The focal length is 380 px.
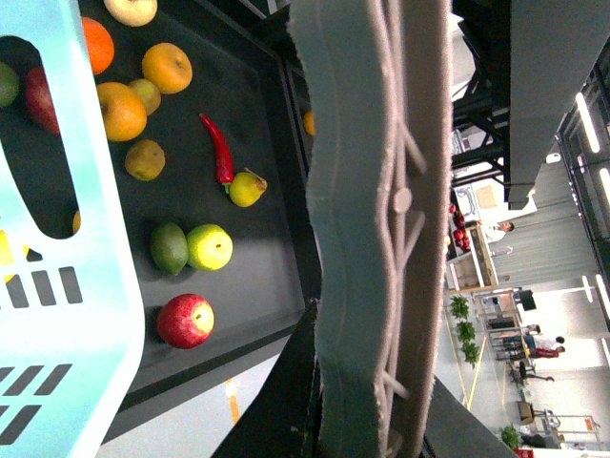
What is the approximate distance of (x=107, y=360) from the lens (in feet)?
0.723

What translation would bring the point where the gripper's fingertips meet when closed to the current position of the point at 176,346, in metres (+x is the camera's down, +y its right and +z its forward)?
(0.142, -0.192, 0.443)

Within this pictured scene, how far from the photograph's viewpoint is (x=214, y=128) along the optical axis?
762mm

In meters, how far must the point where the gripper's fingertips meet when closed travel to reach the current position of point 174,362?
0.535

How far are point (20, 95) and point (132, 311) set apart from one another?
0.385m

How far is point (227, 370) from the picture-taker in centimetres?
60.5

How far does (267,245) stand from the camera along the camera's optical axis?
85.8 centimetres

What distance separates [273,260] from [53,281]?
639 mm

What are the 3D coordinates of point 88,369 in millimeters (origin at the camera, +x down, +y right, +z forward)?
(78, -124, 216)

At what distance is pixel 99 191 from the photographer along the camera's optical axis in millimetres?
209

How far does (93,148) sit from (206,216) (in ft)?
1.643

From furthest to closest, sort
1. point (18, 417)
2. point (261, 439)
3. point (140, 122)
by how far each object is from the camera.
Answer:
point (140, 122) → point (18, 417) → point (261, 439)

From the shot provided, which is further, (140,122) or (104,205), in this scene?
(140,122)

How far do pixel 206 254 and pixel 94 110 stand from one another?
0.417 m

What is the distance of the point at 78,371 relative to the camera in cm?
21.5

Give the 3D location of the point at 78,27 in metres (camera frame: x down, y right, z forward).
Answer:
(-0.108, -0.119, 0.198)

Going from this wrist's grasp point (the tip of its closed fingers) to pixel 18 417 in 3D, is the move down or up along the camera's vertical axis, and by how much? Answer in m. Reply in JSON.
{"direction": "down", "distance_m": 0.073}

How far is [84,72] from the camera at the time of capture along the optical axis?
19.9 cm

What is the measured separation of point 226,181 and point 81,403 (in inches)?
23.19

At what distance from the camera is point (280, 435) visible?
6.0 centimetres

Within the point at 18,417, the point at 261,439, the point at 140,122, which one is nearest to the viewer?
the point at 261,439

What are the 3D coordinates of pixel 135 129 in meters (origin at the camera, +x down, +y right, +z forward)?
(-0.147, -0.239, 0.538)

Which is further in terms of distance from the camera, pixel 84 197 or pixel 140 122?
pixel 140 122

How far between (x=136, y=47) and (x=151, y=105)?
132 mm

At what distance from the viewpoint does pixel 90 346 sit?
228mm

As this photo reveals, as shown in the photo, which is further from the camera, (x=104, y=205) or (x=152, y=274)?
(x=152, y=274)

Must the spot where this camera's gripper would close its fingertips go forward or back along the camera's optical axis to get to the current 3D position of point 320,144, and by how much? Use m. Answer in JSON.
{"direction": "back", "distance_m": 0.036}
